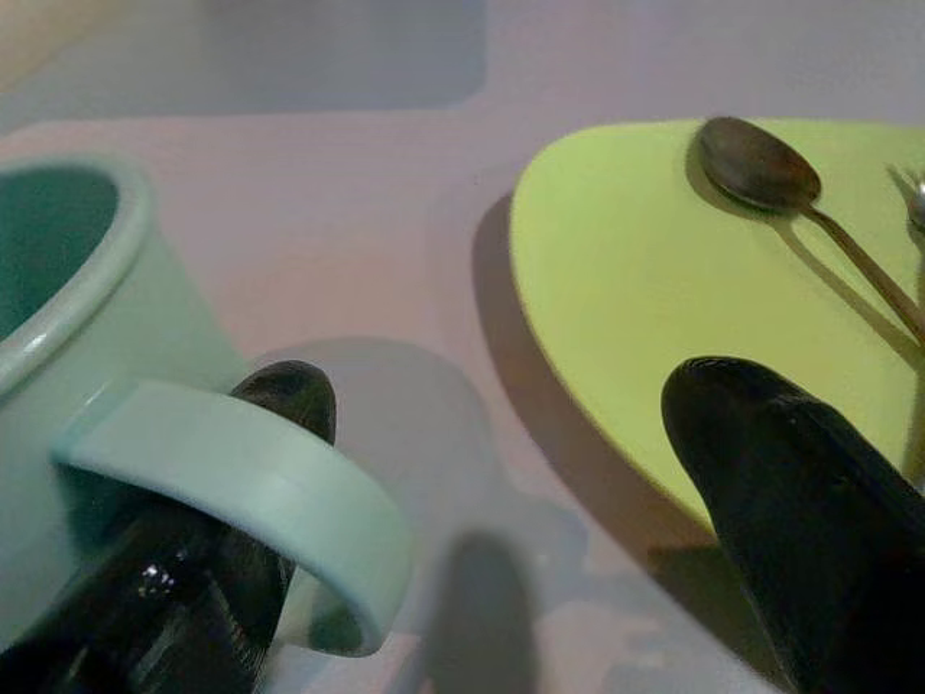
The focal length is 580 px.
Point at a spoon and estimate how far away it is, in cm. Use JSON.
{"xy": [746, 162], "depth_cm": 22.8}
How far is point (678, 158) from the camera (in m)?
0.234
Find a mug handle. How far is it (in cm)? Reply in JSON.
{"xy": [213, 451], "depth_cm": 6.3}
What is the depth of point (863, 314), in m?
0.184
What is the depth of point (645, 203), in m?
0.217
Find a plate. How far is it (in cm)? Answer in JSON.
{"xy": [643, 271], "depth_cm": 19.3}
